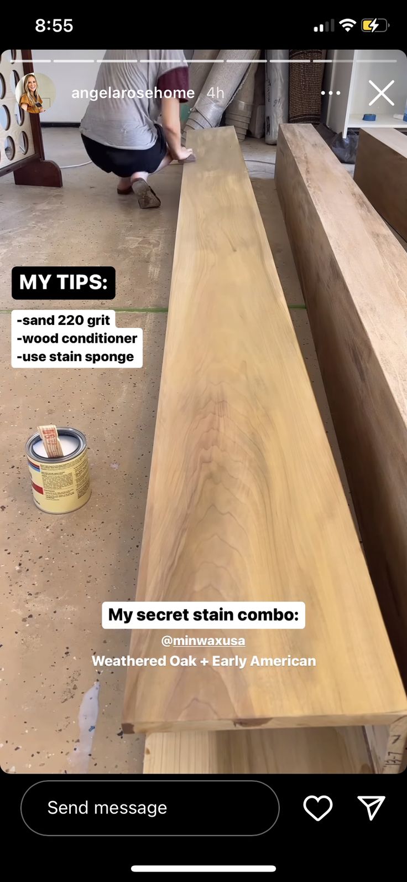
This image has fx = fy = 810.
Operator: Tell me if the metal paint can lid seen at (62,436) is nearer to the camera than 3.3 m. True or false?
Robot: True
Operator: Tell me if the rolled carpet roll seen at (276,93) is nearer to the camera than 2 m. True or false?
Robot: False
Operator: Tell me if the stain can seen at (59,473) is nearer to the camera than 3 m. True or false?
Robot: True
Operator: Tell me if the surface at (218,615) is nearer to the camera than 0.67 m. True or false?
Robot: False
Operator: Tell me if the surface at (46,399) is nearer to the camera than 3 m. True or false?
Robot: True
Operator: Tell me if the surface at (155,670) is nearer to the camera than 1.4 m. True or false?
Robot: True
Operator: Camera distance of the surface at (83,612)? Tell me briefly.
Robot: Along the camera's viewing axis, the surface at (83,612) is 1.41 m out.
